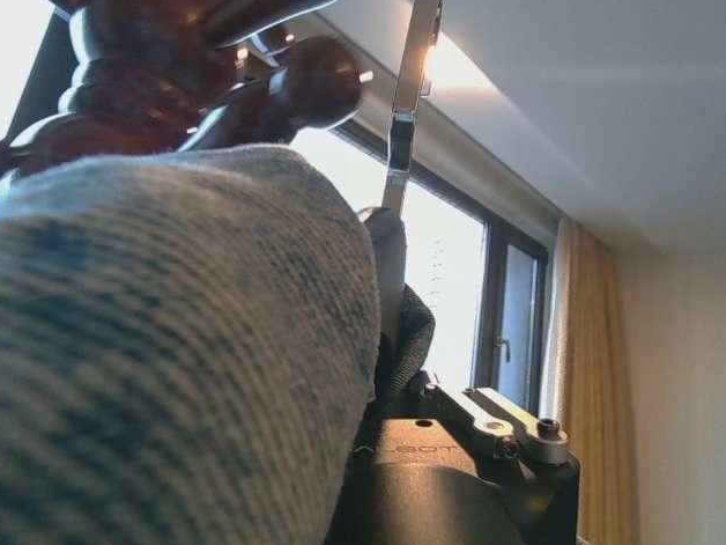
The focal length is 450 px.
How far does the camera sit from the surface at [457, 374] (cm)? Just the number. 224.0
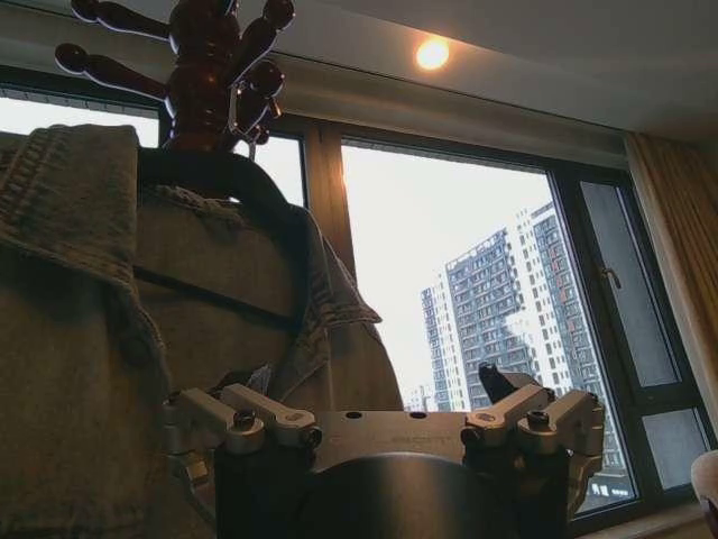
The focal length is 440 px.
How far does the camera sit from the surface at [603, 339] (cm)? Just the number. 220.2
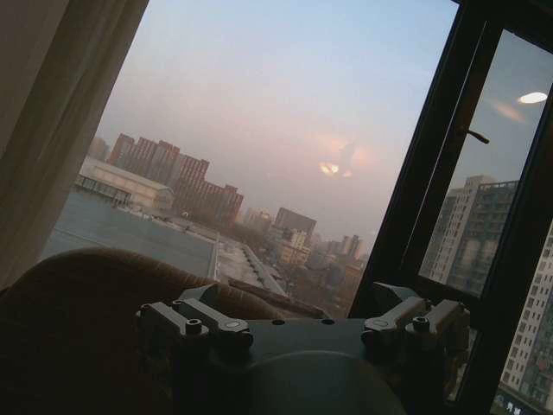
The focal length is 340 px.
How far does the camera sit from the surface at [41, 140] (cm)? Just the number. 64.4
